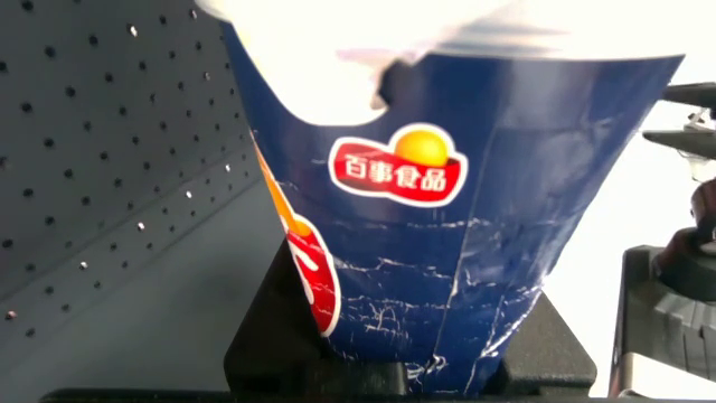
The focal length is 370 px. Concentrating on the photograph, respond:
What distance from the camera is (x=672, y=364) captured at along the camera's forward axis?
16.06 inches

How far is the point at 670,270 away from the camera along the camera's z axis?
477mm

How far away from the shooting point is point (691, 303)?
461mm
